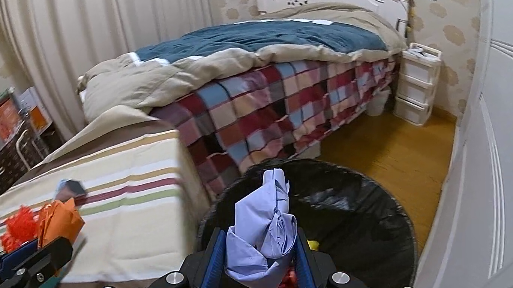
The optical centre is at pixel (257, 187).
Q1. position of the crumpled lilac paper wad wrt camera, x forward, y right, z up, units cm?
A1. 11.1, 0.3, -2.7

